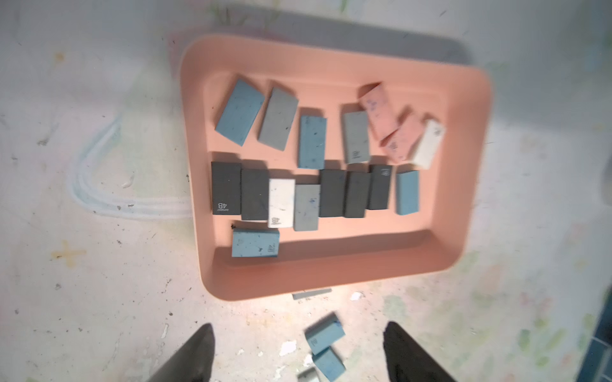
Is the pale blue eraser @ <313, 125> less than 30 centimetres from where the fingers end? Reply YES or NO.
YES.
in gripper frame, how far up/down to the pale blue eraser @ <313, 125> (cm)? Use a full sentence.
For the arm to point straight at the pale blue eraser @ <313, 125>, its up/down shift in the gripper frame is 6.1 centimetres up.
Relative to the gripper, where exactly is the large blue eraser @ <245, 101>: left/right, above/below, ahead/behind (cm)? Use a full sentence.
Relative to the gripper's fingertips, the large blue eraser @ <245, 101> is positioned 4.4 centimetres to the left, 8.0 centimetres up and 13.3 centimetres forward.
